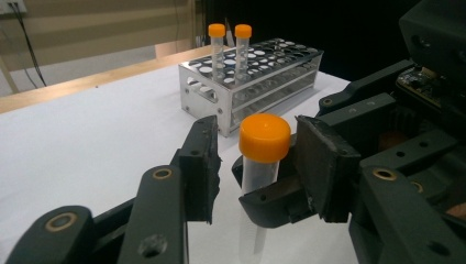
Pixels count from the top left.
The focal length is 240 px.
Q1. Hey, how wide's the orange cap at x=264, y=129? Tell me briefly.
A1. 0.8 inches wide.

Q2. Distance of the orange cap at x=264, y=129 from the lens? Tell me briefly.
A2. Approximately 3.8 inches.

